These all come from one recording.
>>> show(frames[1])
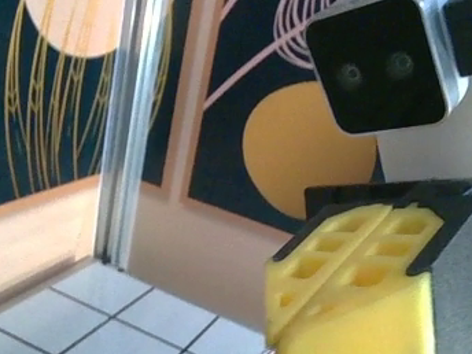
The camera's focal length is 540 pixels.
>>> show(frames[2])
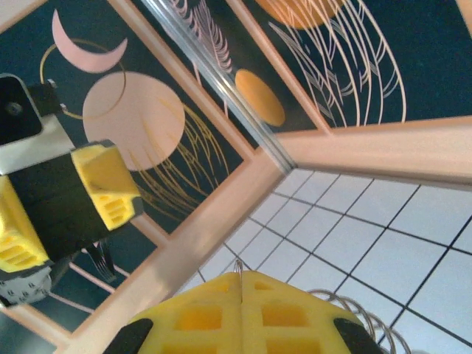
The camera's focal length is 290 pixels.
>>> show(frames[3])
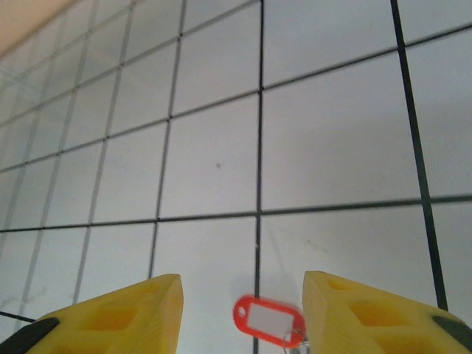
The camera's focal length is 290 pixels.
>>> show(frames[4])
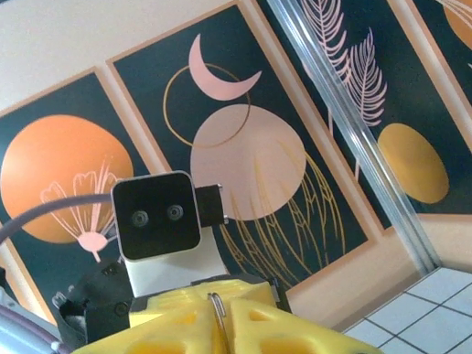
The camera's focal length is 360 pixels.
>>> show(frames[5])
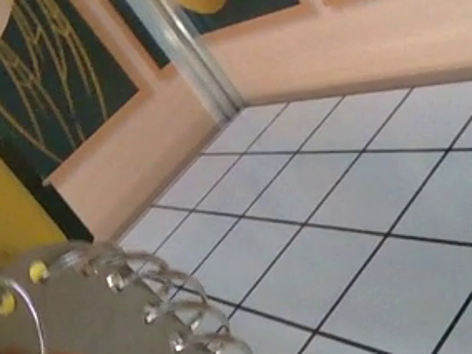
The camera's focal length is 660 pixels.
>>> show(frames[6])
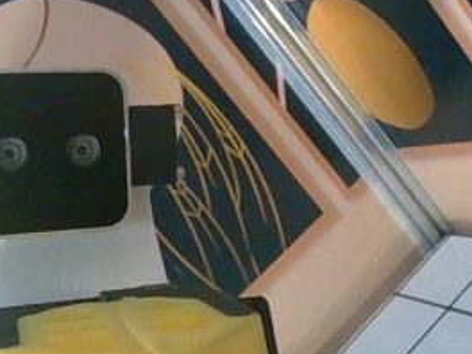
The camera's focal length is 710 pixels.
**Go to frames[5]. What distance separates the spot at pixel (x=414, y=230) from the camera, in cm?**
51.4

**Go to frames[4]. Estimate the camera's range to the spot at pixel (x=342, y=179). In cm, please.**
82.5

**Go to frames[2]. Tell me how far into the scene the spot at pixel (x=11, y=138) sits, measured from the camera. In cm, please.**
19.5

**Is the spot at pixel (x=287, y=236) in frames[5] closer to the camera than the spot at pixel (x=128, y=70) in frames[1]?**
Yes

